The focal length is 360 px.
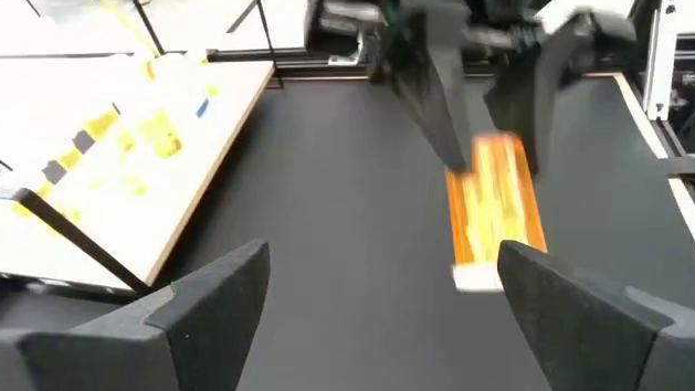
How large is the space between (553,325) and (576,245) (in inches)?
12.46

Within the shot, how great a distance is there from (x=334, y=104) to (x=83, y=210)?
35.1cm

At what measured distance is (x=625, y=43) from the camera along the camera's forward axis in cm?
19.7

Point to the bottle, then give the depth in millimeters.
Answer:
(496,211), 163 millimeters

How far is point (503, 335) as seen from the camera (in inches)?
11.83

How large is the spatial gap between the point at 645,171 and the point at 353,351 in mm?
371

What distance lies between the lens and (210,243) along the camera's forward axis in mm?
408

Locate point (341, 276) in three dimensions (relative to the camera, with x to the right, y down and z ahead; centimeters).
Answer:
(-0.6, 8.1, 35.8)

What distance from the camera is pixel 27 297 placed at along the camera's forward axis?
0.392 metres

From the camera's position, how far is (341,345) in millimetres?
314

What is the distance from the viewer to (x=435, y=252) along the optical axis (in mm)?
361

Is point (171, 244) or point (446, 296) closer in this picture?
point (446, 296)

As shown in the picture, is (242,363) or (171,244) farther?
(171,244)

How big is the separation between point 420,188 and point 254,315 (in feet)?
1.130

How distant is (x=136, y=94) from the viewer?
0.473 metres

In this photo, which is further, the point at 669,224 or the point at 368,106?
the point at 368,106

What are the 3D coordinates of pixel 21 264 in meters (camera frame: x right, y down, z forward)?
(-0.334, 0.071, 0.365)

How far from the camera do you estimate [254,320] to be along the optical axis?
3.72 inches
